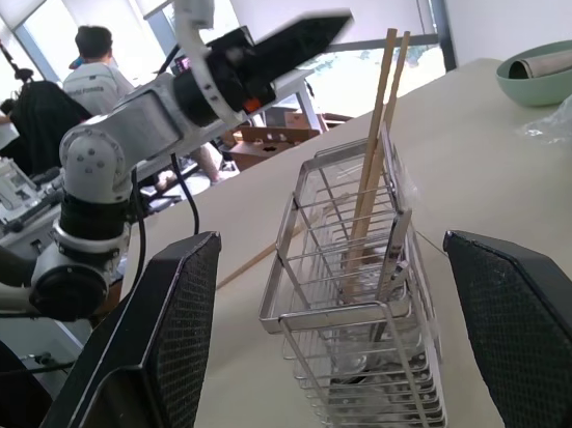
<question>Depth estimate for the surface at x=404, y=306, please. (Unit: cm)</question>
<answer>20.1 cm</answer>
<question>For the log: distance between the surface at x=404, y=306 and the surface at x=226, y=77? (Unit: cm)</question>
<answer>20.7 cm</answer>
<question>camera to the surface at x=152, y=129 distance pls
(Unit: cm)</question>
<answer>32.5 cm</answer>
<question>Of the surface at x=9, y=203 and the surface at x=400, y=346, which lies nearer to the camera?</question>
<answer>The surface at x=400, y=346</answer>
<question>distance from camera to the surface at x=140, y=91? (Unit: cm)</question>
<answer>32.7 cm</answer>
<question>From where this photo was taken, how far away is the surface at x=139, y=131? (Unit: cm)</question>
<answer>32.4 cm</answer>
